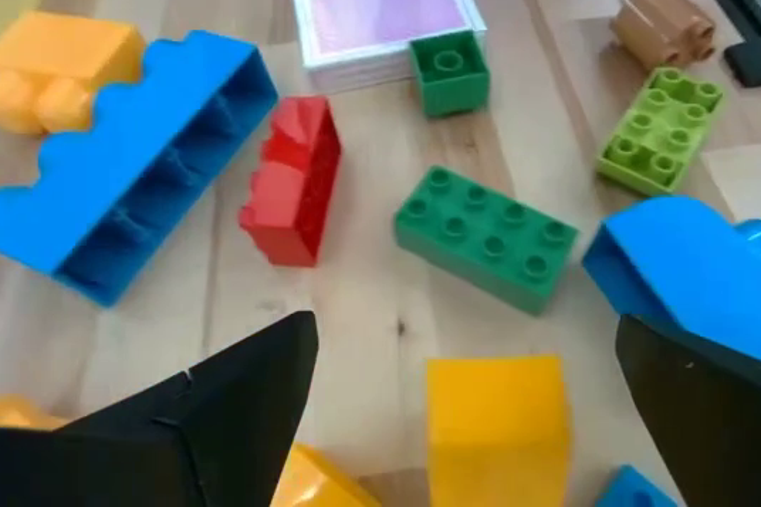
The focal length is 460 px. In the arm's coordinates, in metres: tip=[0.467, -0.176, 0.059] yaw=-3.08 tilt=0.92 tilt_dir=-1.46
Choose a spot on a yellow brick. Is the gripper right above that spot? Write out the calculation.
Yellow brick: pixel (496, 422)
Going straight down, the gripper lands at: (472, 343)
Offset right in the image ≈ 0.004 m
Offset up in the image ≈ -0.018 m
Image right, in the arm's axes = (cos(yaw), sin(yaw)) = (cos(-3.08), sin(-3.08)) = (-0.998, -0.062)
Image up, in the arm's axes = (-sin(yaw), cos(yaw)) = (0.062, -0.998)
Move = offset right * image right + offset up * image up = 0.004 * (-0.998, -0.062) + (-0.018) * (0.062, -0.998) = (-0.005, 0.018) m
New position = tip + move = (0.467, -0.176) + (-0.005, 0.018) = (0.462, -0.158) m
Length of the move = sqrt((-0.005)^2 + 0.018^2) = 0.019 m
Lined up (within 0.02 m)? 0.019 < 0.02, so yes
